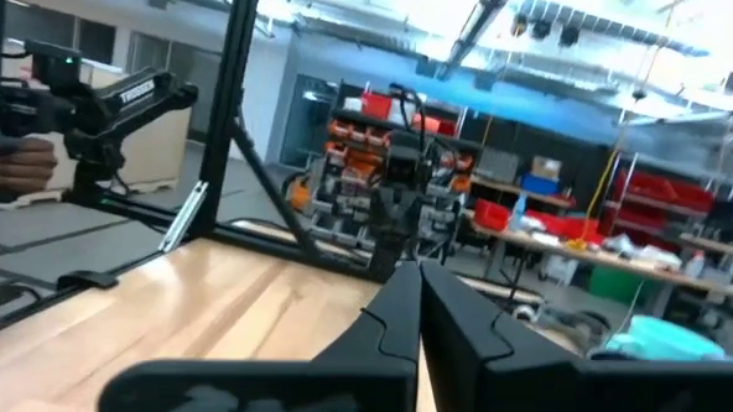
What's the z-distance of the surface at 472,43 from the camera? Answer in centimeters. 452.9
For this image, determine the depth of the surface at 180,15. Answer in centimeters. 442.8
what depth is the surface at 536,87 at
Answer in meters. 4.555
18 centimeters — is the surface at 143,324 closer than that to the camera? no
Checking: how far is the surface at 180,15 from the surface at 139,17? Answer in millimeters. 440
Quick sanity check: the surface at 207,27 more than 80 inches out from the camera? yes
